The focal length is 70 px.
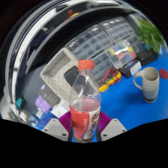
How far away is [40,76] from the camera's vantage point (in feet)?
1.229

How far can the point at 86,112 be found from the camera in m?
0.089

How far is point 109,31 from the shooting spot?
0.985ft

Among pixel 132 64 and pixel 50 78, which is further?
pixel 50 78

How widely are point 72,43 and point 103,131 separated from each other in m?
0.440

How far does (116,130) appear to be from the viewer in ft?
0.199

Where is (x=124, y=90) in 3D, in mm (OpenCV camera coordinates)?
(201, 34, 286)

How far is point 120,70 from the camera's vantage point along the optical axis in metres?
0.355

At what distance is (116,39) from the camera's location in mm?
323

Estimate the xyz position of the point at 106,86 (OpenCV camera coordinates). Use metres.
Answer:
(0.131, 0.018, 0.380)

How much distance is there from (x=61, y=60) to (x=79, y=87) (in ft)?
1.195

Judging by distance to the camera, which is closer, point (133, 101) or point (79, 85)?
point (79, 85)

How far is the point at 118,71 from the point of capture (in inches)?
14.59

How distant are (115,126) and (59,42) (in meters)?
0.538

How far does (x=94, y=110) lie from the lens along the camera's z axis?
0.301ft

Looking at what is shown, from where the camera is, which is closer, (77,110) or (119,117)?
(77,110)

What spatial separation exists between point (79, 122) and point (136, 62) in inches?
16.19

